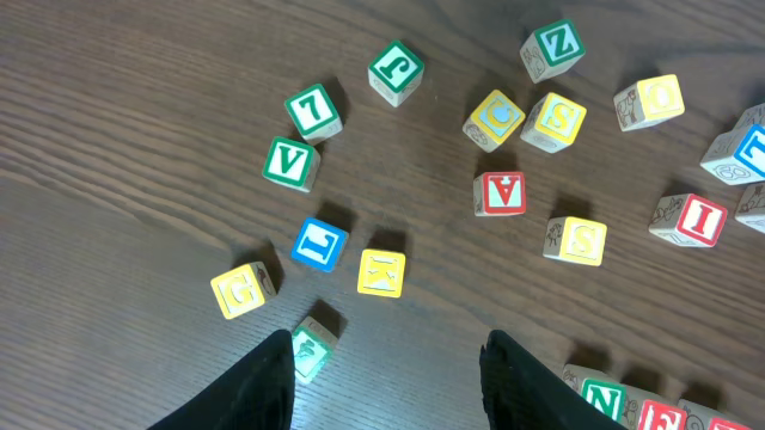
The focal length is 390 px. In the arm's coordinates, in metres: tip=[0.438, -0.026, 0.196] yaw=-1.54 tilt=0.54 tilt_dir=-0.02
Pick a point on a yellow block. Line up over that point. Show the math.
Yellow block: pixel (384, 263)
Spot straight below the gripper: (376, 287)
Offset right in the picture ≈ 0.005 m
Offset up in the picture ≈ 0.016 m
Picture right, in the arm's axes = (cos(yaw), sin(yaw)) = (cos(-1.54), sin(-1.54)) = (0.031, -1.000)
Picture up, in the arm's axes = (-sin(yaw), cos(yaw)) = (1.000, 0.031)
Move = offset right · picture right + offset up · picture up = 0.005 · (0.031, -1.000) + 0.016 · (1.000, 0.031) = (0.016, -0.005) m
Goal = tip + move = (0.438, -0.026) + (0.016, -0.005) = (0.454, -0.031) m
Distance to move = √(0.016² + (-0.005)²) = 0.017 m
Already lined up (within 0.02 m)? 0.017 < 0.02, so yes
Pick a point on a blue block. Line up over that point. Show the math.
Blue block: pixel (319, 244)
Spot straight below the gripper: (376, 287)
Offset right in the picture ≈ -0.038 m
Offset up in the picture ≈ 0.028 m
Picture right, in the arm's axes = (cos(yaw), sin(yaw)) = (cos(-1.54), sin(-1.54)) = (0.031, -1.000)
Picture up, in the arm's axes = (-sin(yaw), cos(yaw)) = (1.000, 0.031)
Move = offset right · picture right + offset up · picture up = -0.038 · (0.031, -1.000) + 0.028 · (1.000, 0.031) = (0.027, 0.039) m
Goal = tip + move = (0.438, -0.026) + (0.027, 0.039) = (0.465, 0.013) m
Distance to move = √(0.027² + 0.039²) = 0.047 m
Already lined up (within 0.02 m)? 0.047 ≥ 0.02, so no
